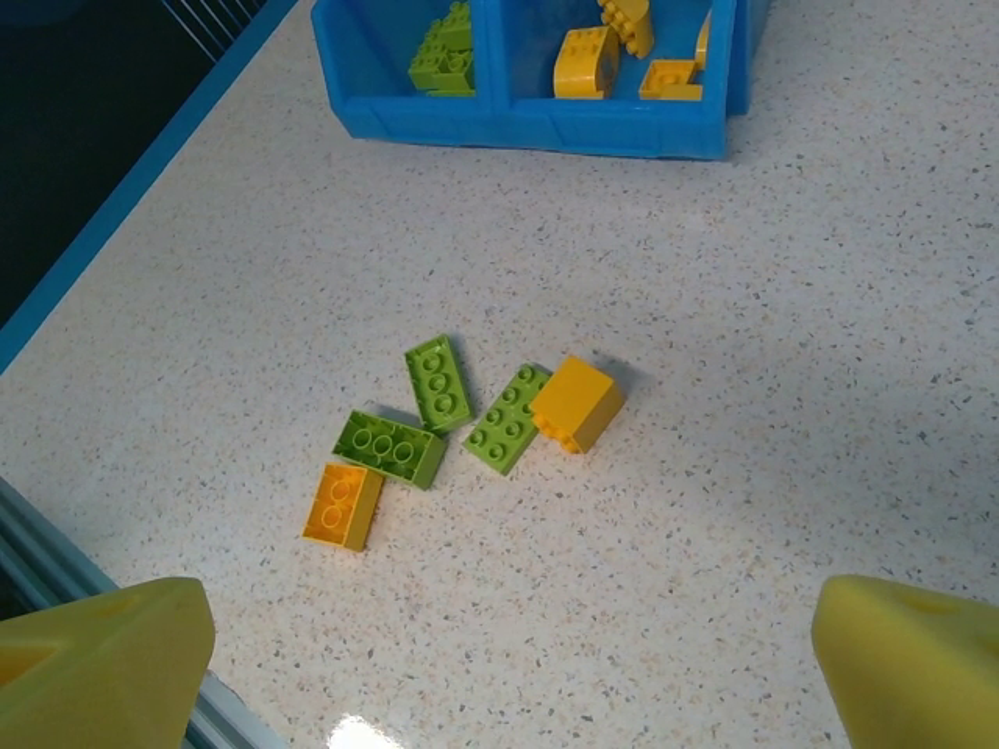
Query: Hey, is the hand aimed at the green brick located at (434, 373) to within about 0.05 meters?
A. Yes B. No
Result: B
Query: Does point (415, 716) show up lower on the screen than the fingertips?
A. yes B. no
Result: A
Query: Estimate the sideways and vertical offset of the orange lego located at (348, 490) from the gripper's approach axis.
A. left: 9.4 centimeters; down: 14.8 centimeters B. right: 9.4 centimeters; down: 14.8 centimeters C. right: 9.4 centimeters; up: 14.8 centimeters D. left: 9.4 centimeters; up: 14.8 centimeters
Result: A
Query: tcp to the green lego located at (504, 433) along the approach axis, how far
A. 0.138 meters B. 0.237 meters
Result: B
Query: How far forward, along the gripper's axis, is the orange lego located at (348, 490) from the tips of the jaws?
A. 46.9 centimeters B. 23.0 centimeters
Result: B
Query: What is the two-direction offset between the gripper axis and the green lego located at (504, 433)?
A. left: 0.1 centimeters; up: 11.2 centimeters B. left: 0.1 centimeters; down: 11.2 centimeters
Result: B
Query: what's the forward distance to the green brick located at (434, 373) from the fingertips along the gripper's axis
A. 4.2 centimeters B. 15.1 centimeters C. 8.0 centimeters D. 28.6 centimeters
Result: D
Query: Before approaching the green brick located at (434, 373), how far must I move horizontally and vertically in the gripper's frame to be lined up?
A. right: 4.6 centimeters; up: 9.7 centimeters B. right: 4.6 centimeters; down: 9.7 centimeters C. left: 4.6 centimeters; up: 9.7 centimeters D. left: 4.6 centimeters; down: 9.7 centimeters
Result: D
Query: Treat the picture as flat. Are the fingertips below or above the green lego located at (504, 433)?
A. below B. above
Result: A
